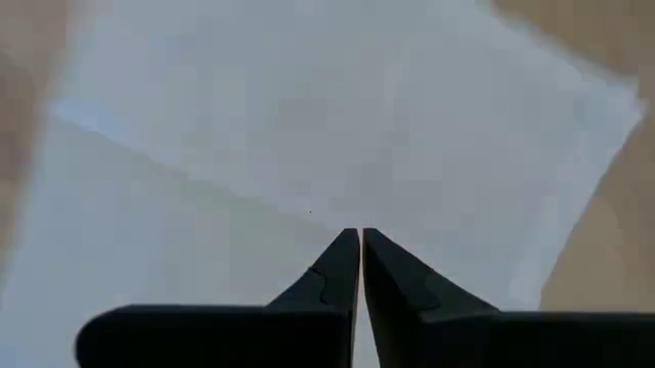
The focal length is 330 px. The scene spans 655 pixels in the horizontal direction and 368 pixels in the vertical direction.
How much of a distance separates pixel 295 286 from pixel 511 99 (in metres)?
0.138

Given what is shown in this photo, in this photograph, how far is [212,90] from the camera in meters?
0.147

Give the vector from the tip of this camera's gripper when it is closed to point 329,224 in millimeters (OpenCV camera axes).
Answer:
(-11, -1, 51)

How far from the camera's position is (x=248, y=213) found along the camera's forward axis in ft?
0.519

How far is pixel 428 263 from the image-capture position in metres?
0.165

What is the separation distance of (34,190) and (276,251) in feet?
0.382

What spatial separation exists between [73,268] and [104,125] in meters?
0.073

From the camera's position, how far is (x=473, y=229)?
0.532 ft

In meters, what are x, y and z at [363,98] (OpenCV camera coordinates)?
(0.015, -0.040, 0.150)

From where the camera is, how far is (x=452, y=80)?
14.9cm

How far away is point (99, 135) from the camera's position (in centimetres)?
15.0

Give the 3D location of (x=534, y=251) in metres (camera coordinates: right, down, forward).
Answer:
(0.102, 0.032, 0.165)

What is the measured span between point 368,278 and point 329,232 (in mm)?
71

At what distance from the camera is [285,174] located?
0.510 feet

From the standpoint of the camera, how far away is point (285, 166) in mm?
155

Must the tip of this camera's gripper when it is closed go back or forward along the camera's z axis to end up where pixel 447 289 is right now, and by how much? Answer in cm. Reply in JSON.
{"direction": "back", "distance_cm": 4.4}

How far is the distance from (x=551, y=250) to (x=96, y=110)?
227 millimetres

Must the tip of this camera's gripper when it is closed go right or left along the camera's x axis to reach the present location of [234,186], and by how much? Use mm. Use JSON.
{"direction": "left", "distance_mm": 55}

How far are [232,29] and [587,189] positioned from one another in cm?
18.3

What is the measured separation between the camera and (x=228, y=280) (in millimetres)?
164

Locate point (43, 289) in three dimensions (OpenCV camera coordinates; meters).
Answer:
(-0.141, 0.050, 0.161)

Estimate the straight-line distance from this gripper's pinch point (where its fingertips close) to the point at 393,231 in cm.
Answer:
5.6
